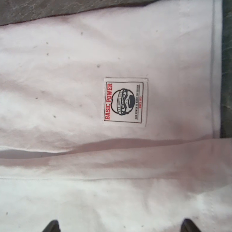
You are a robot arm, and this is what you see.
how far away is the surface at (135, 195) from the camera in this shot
161 millimetres

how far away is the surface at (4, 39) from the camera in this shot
233 millimetres

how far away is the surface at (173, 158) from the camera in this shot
158 millimetres

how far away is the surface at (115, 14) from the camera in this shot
192 millimetres

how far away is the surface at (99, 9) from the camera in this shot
201 millimetres

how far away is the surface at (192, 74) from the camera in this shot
167 millimetres

